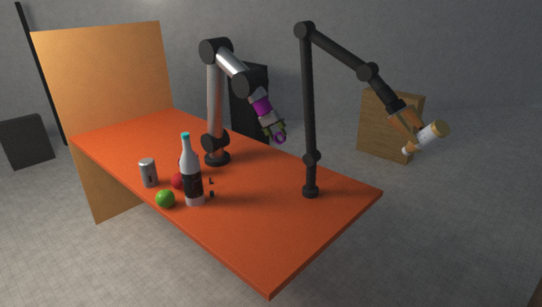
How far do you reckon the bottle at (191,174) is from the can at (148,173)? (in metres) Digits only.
0.27
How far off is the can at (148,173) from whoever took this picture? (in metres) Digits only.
1.37
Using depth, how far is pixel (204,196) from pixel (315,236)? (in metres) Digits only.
0.50
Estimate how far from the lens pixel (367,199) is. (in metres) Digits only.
1.30
